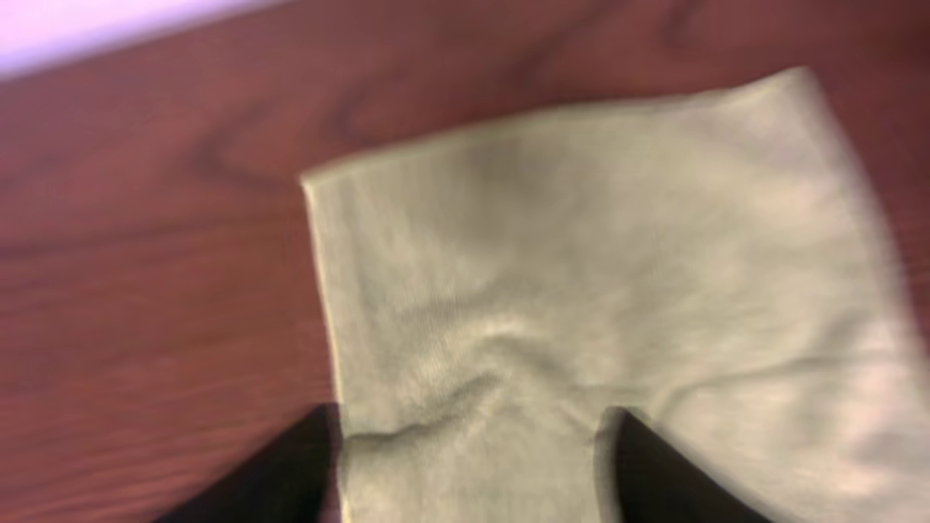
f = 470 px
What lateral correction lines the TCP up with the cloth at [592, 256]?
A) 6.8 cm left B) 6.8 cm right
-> B)
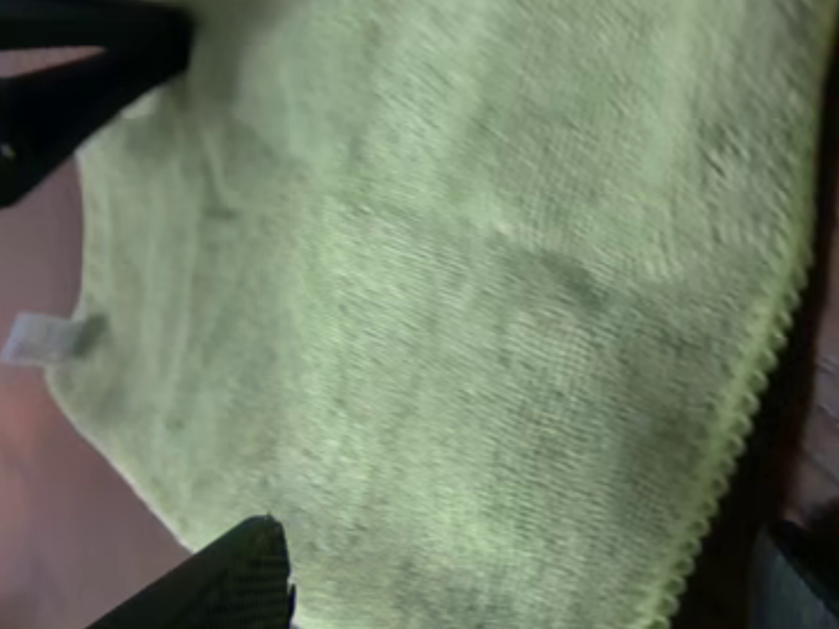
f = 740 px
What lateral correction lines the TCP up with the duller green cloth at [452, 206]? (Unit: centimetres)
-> 1.2 cm left
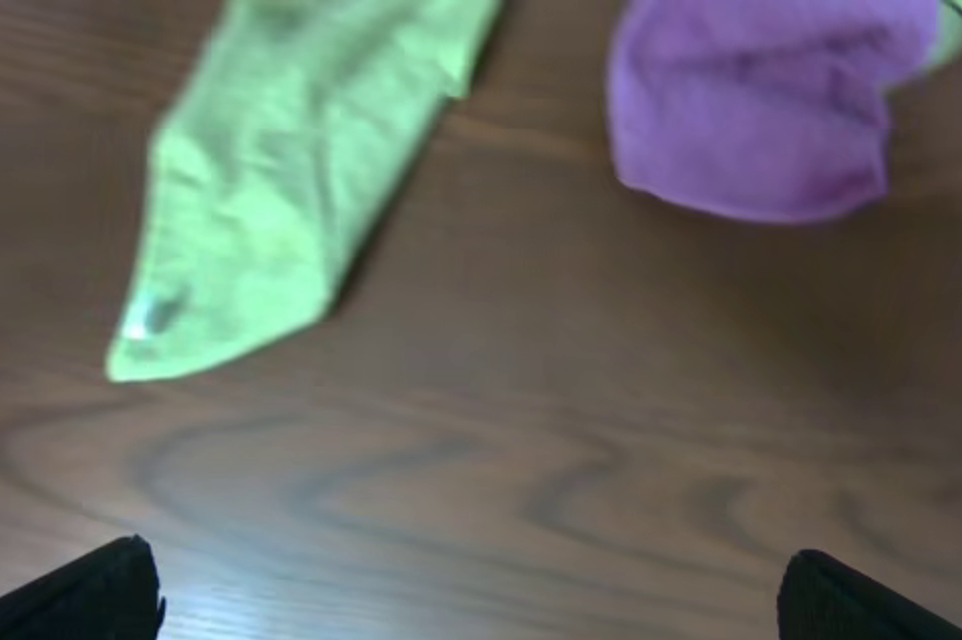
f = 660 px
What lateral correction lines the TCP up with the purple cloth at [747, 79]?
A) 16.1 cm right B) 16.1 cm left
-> A)
